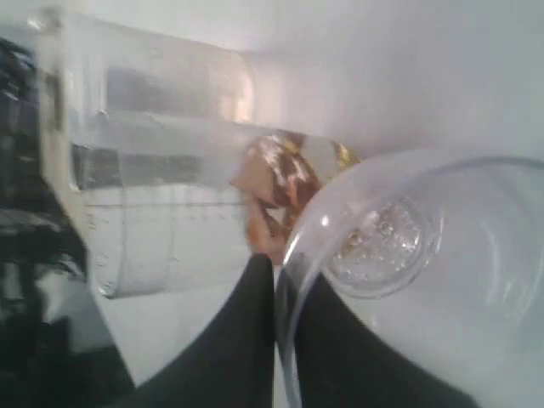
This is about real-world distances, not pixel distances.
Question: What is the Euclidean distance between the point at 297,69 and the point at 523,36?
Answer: 0.162 metres.

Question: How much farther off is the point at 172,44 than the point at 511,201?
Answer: 0.143 metres.

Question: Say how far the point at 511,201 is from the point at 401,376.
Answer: 0.154 metres.

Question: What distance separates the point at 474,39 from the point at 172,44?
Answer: 0.220 metres.

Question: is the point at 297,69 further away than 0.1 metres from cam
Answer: Yes.

